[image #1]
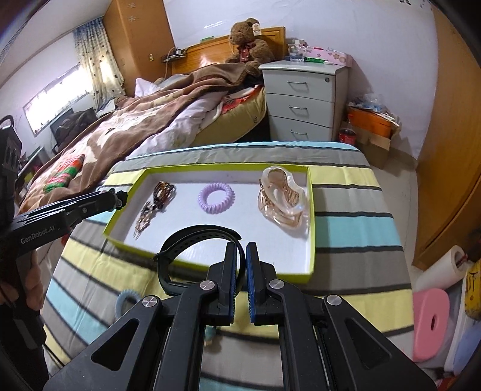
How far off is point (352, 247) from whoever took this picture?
About 180 mm

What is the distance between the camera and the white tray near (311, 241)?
About 168 mm

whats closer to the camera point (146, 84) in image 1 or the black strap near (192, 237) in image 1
The black strap near (192, 237) in image 1

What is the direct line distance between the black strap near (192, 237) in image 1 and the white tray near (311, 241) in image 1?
About 112 mm

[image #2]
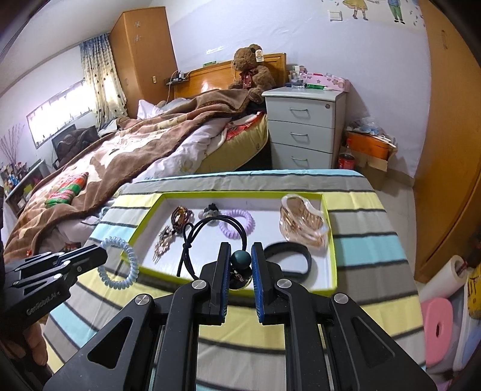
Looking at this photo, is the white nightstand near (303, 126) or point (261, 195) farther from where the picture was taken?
The white nightstand near (303, 126)

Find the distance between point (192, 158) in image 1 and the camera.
About 355 mm

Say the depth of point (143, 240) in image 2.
About 267 mm

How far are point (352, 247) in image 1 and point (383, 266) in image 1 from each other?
About 48 mm

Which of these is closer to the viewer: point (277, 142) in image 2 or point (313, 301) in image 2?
Point (313, 301) in image 2

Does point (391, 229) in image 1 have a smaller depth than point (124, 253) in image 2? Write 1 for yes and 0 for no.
1

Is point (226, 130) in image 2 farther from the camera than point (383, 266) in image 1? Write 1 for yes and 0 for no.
1

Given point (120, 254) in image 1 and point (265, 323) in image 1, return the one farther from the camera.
Point (120, 254) in image 1

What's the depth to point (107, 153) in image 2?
About 884 mm

